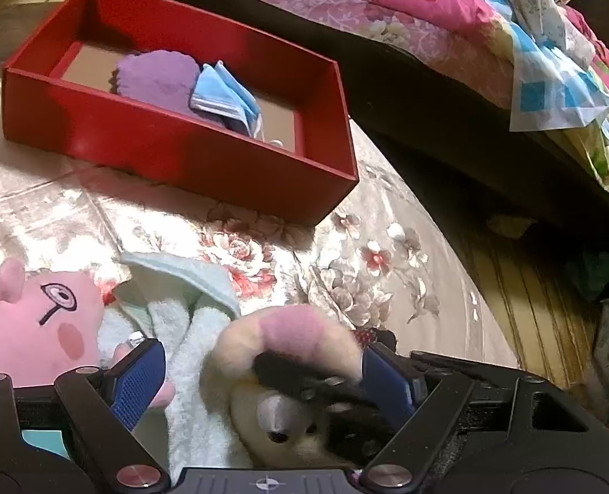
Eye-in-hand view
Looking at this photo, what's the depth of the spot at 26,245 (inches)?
9.3 in.

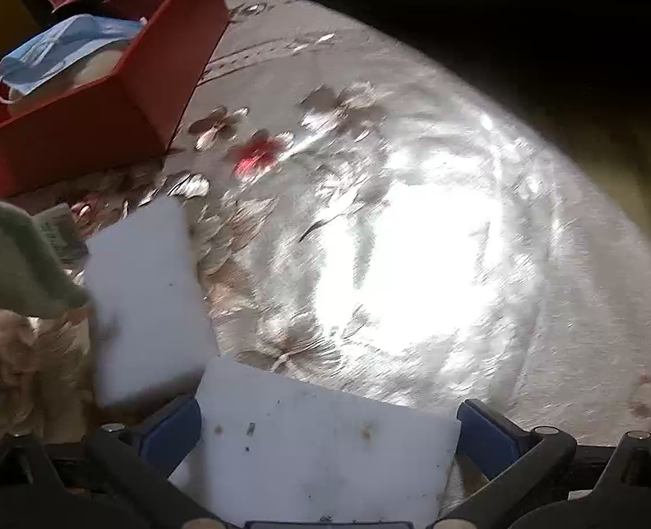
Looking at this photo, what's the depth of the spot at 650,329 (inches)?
5.8 in.

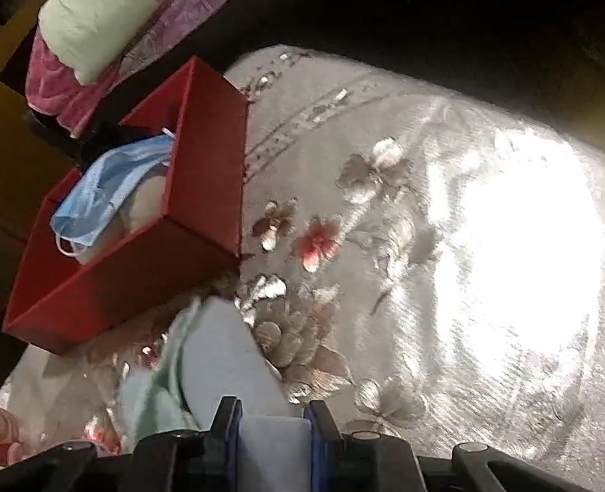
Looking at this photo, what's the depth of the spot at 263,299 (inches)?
12.3 in.

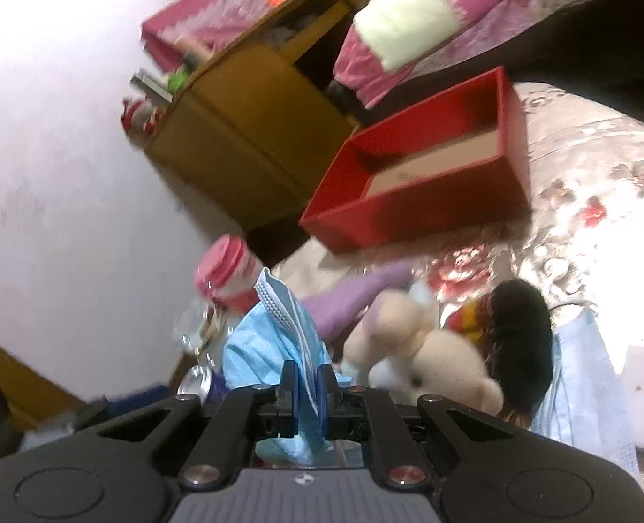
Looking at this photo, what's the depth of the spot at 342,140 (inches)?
44.7 in.

